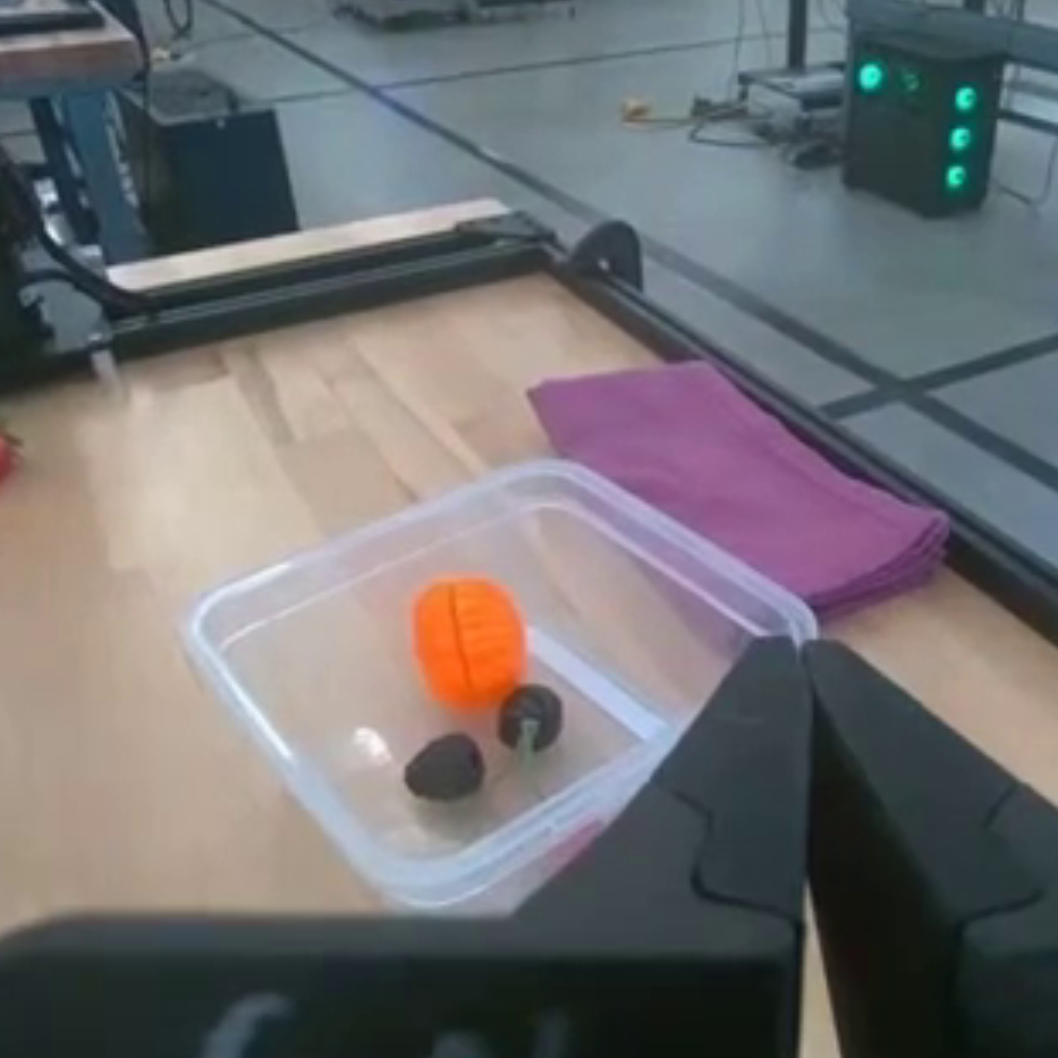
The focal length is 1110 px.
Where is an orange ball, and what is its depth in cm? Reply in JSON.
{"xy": [474, 654], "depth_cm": 41.0}
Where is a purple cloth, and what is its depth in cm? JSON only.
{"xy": [661, 426], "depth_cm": 60.1}
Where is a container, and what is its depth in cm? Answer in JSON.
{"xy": [648, 607], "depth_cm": 47.0}
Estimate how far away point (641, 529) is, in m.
0.428
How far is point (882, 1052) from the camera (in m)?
0.074
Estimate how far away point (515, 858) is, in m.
0.298
